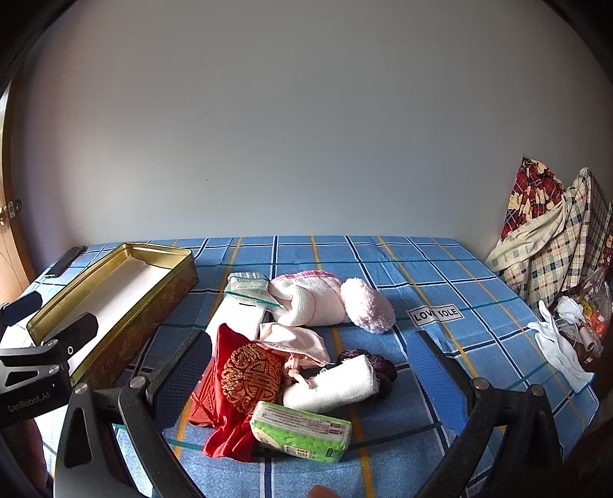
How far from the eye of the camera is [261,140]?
0.42 metres

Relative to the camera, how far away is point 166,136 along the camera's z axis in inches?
14.86

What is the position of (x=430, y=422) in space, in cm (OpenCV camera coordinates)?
(11.3, 14.8, 16.1)

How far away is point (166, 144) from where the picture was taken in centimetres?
38.7

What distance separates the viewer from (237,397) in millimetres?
156

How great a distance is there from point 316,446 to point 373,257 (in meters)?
0.37

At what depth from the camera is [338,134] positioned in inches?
16.65

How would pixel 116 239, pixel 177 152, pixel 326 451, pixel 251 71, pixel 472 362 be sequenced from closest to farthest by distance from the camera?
pixel 326 451 < pixel 472 362 < pixel 251 71 < pixel 177 152 < pixel 116 239

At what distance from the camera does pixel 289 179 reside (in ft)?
1.51

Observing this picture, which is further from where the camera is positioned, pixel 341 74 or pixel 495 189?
pixel 495 189

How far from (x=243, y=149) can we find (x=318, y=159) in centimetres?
15.5

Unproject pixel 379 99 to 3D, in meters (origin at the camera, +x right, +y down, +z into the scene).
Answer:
(0.144, -0.340, 0.386)

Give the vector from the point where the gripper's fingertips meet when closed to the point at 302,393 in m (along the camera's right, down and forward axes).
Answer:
(-0.006, 0.067, 0.040)

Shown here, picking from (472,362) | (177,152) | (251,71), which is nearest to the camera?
(472,362)

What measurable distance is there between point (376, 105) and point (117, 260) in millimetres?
608

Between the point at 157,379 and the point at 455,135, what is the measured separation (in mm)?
648

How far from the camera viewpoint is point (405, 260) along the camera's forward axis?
1.446ft

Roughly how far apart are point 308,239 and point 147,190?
0.40 metres

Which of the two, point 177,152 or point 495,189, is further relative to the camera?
point 495,189

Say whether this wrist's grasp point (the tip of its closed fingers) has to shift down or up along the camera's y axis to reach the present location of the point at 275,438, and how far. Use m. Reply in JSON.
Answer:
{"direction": "down", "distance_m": 0.082}

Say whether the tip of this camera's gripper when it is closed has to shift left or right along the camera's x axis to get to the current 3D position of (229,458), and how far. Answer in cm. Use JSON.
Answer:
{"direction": "left", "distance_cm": 6.1}

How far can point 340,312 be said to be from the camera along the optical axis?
27.6 cm

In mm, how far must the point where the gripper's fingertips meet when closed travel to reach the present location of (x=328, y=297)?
151

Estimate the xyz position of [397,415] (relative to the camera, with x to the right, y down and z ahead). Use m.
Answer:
(0.081, 0.140, 0.173)

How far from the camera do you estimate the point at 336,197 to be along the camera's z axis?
49.0cm

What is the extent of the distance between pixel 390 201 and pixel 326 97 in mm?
270
